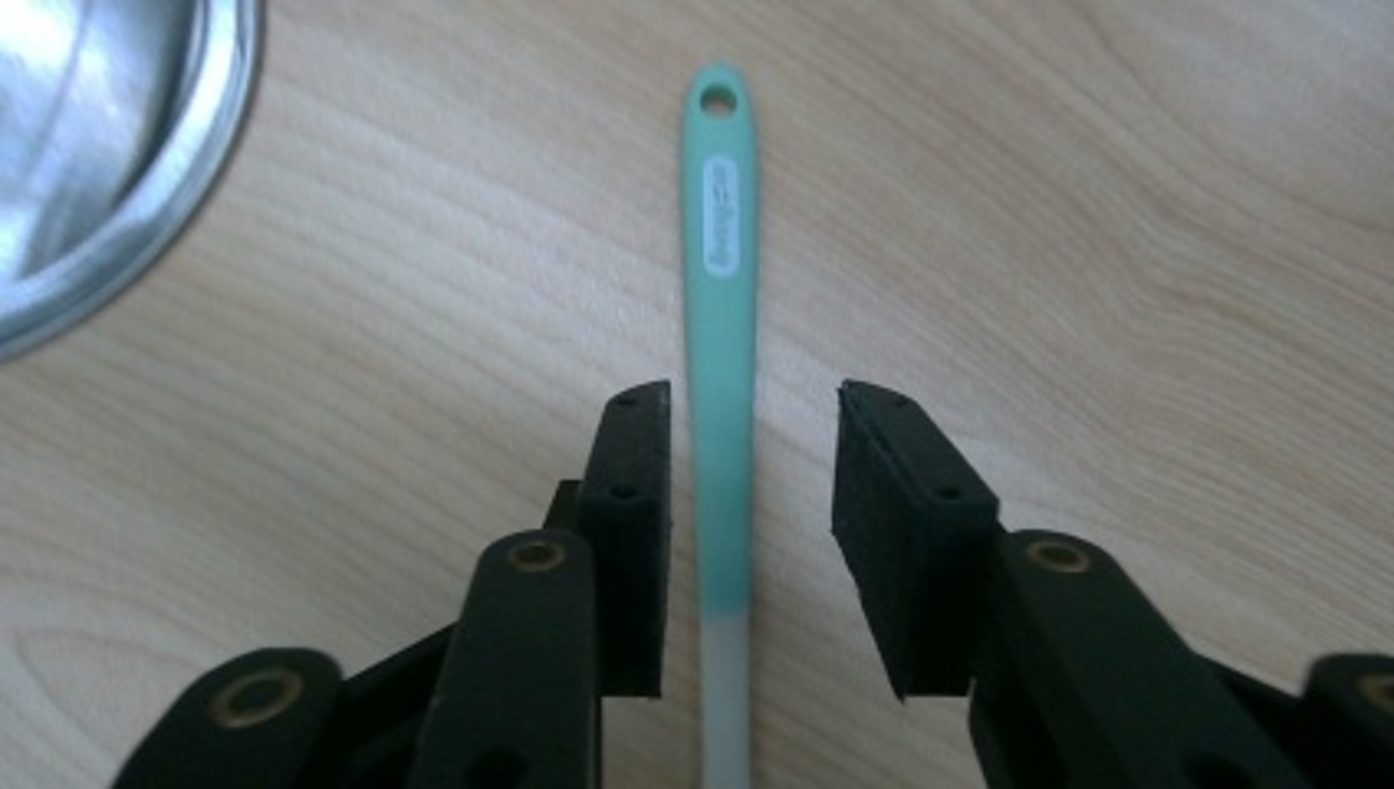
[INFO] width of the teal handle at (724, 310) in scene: 1.3 centimeters
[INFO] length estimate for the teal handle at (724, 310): 11.0 centimeters
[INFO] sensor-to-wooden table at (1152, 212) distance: 15.1 centimeters
